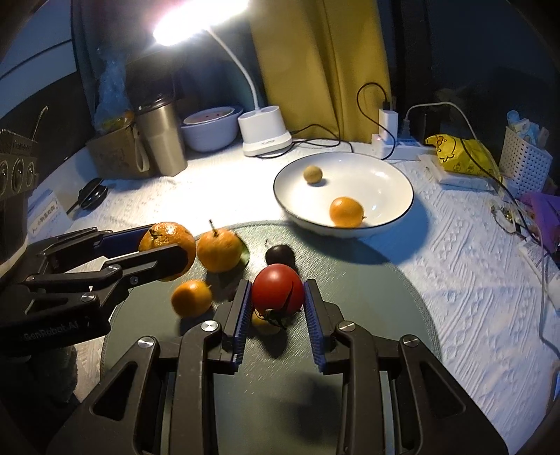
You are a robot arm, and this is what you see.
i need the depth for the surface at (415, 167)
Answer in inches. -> 12.3 inches
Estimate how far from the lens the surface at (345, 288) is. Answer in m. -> 0.178 meters
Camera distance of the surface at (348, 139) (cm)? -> 42.3 centimeters
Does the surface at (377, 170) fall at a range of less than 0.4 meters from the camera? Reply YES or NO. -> YES
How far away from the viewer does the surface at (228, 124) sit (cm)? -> 40.6 centimeters
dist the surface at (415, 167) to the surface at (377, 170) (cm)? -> 10.1 centimeters
